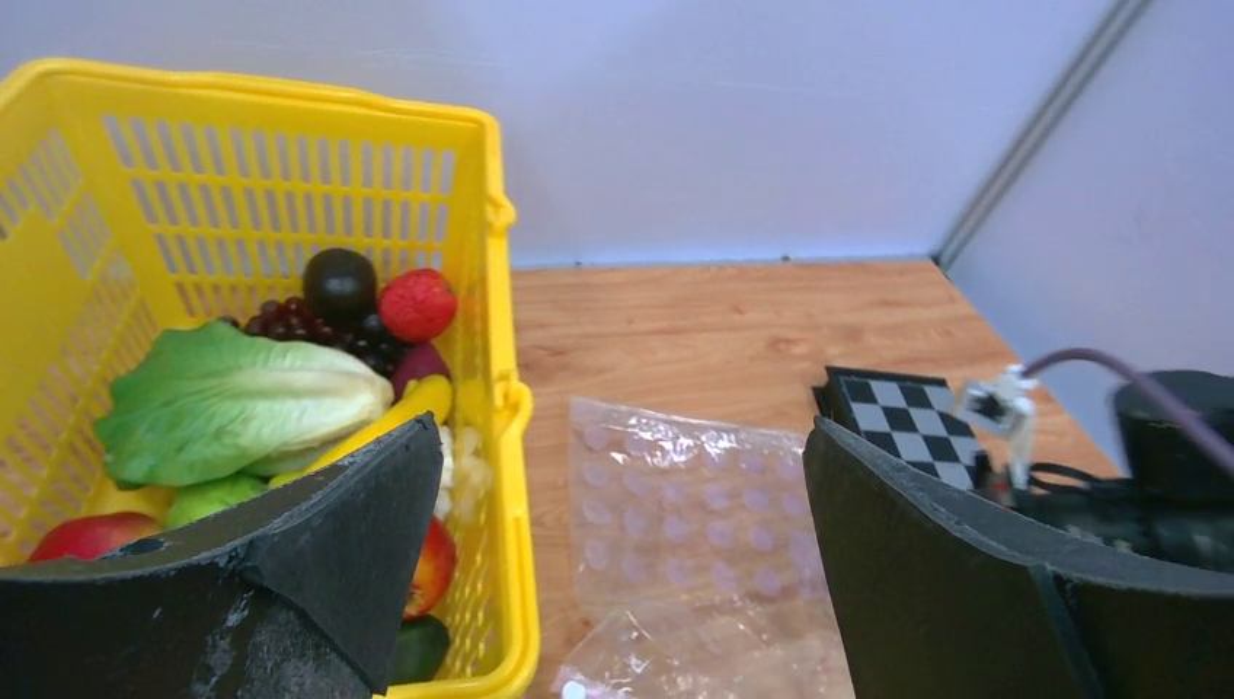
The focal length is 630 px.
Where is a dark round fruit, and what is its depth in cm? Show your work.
Pixel: (341, 277)
Endpoints: (339, 248), (339, 322)
Size in the image = 322 − 248 = 74 px
Actual size ≈ 6.4 cm
Distance = focal length × actual size ÷ size in the image = 630 × 6.4 ÷ 74 = 54.5 cm
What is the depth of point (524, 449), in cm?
58.8
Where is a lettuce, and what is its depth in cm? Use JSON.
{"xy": [233, 399], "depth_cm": 41.2}
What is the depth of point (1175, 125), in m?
0.732
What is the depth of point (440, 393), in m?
0.504
